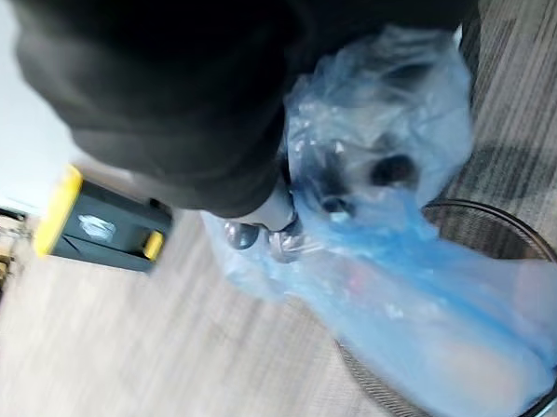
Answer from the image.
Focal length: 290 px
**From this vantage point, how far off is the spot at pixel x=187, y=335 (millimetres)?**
Its depth is about 873 millimetres.

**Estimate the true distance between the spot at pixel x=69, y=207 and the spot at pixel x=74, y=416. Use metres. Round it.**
Estimated: 0.89 metres.

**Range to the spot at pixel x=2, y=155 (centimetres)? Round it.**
The spot at pixel x=2, y=155 sits about 111 centimetres away.

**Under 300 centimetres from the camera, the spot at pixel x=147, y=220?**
Yes

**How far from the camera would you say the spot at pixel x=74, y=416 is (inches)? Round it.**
Maybe 45 inches.

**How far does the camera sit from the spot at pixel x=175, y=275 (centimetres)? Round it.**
Somewhere near 101 centimetres.

